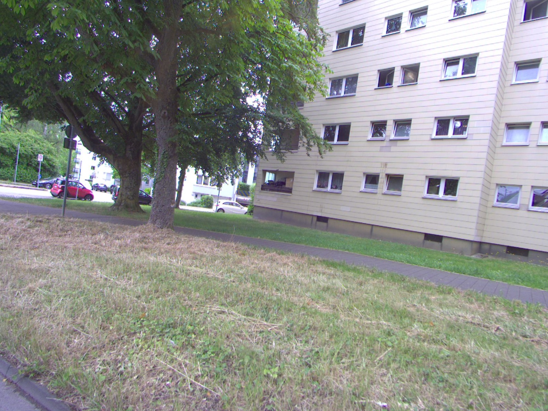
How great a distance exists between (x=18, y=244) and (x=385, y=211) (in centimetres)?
1498

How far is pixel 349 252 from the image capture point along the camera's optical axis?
431 inches

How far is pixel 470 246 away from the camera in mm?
14341

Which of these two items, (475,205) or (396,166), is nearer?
(475,205)

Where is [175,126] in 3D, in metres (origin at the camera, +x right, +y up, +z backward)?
(-2.46, 1.92, -8.55)

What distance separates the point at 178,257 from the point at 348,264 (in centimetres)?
401

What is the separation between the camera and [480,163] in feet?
47.0

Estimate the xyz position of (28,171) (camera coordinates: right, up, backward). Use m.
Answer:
(-28.82, 3.86, -39.73)

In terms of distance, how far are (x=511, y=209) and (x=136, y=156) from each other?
17.2 m

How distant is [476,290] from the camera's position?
22.7 feet

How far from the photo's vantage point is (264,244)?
10516 millimetres

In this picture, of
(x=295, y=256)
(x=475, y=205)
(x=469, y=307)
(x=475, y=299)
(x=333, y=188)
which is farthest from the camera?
(x=333, y=188)

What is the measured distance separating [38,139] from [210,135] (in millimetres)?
34672

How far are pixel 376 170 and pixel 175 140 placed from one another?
12015mm

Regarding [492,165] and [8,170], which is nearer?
[492,165]

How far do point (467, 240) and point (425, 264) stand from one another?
5.92m

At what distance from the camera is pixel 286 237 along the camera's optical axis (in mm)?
12873

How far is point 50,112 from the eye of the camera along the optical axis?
17603mm

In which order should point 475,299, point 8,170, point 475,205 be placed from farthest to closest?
1. point 8,170
2. point 475,205
3. point 475,299

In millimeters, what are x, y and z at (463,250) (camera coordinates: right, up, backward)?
(8168, -1869, -14499)

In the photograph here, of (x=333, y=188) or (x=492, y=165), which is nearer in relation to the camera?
(x=492, y=165)

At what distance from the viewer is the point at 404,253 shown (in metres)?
12.8

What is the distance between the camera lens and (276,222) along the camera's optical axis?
21331 millimetres
